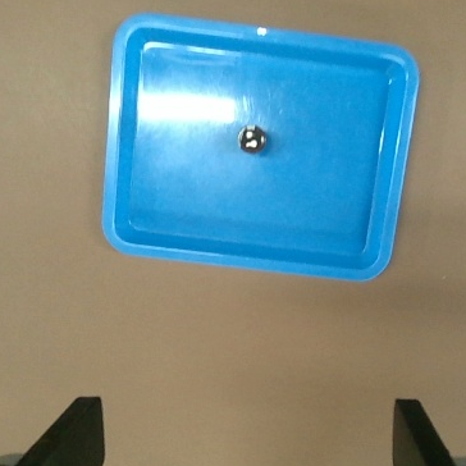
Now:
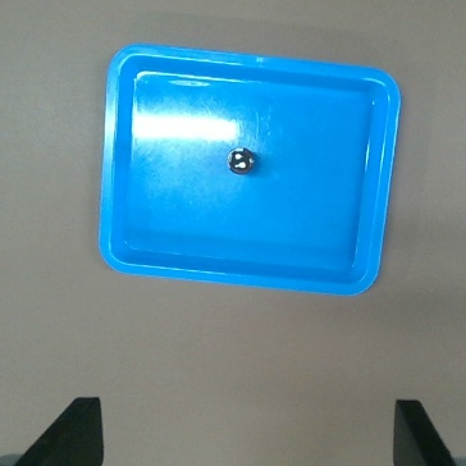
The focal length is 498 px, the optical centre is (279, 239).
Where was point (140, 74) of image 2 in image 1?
[147, 46]
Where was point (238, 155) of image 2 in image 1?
[249, 133]
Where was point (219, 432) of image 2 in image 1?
[223, 417]
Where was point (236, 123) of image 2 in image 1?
[246, 100]
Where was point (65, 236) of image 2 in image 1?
[67, 214]
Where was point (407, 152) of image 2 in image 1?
[423, 134]
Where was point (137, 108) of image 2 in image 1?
[143, 82]
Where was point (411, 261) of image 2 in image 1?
[424, 247]
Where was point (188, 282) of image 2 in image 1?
[194, 264]
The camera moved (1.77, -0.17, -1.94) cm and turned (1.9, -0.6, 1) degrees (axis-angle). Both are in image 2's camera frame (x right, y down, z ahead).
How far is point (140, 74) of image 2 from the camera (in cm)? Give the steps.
Match in image 1: (147, 46)
Lens distortion: small
Corrected for the turn = (147, 46) rotated by (-1.9, 0.6, -1) degrees = (151, 67)
Parallax in x = 151 − 140 = 11 px
Pixels from centre = 151 − 279 = -128 px
Depth = (focal length × move right − pixels from centre × move ahead) / parallax = (498 × 1.77 − (-128) × (-1.94)) / 11 = (881.46 − 248.32) / 11 = 633.14 / 11 = 57.6 cm
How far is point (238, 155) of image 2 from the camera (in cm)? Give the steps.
Match in image 1: (249, 133)
Lens distortion: small
Corrected for the turn = (249, 133) rotated by (-1.9, 0.6, -1) degrees = (253, 151)
Parallax in x = 253 − 238 = 15 px
Pixels from centre = 253 − 279 = -26 px
Depth = (focal length × move right − pixels from centre × move ahead) / parallax = (498 × 1.77 − (-26) × (-1.94)) / 15 = (881.46 − 50.44) / 15 = 831.02 / 15 = 55.4 cm
